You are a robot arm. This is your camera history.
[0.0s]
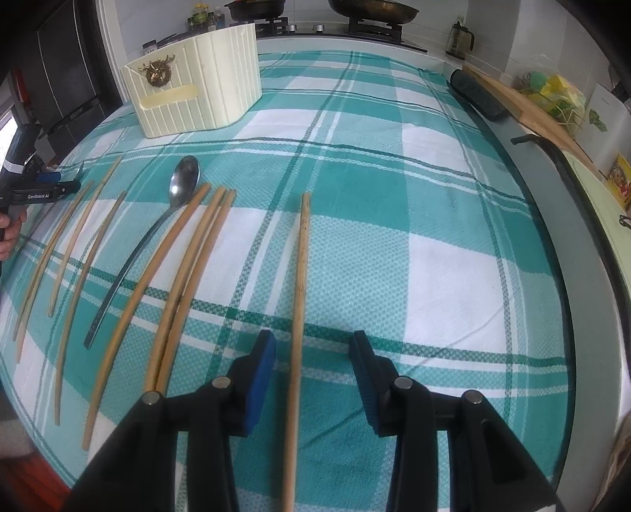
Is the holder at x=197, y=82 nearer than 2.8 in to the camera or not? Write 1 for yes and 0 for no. 0
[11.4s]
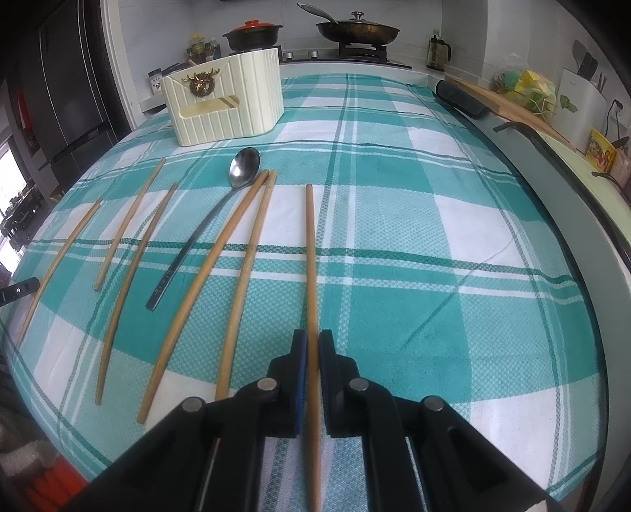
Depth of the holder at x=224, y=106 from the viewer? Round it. 10 in
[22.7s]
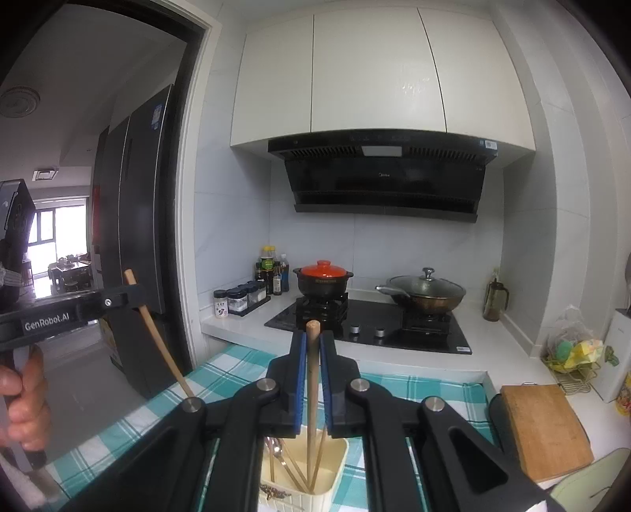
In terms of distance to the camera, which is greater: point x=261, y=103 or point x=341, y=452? Point x=261, y=103
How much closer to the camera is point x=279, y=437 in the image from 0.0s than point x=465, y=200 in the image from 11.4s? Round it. 4 in
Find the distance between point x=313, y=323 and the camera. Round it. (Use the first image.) 5 in
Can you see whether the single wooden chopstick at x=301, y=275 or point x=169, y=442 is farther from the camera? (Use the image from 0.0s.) The single wooden chopstick at x=301, y=275
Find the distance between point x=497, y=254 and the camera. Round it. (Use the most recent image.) 37 in
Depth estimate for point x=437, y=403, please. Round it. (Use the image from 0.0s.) 3 in
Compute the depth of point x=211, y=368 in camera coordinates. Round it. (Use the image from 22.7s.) 26 in
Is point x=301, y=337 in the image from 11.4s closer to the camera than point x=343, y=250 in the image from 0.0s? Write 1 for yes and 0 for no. 1
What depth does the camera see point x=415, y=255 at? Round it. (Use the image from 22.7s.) 43 in
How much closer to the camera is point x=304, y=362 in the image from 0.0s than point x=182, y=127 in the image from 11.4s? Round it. 6 in
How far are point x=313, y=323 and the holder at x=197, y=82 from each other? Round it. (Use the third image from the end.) 10 in
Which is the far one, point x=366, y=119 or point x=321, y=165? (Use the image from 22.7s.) Point x=321, y=165
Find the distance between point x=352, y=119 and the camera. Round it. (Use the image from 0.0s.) 9 in
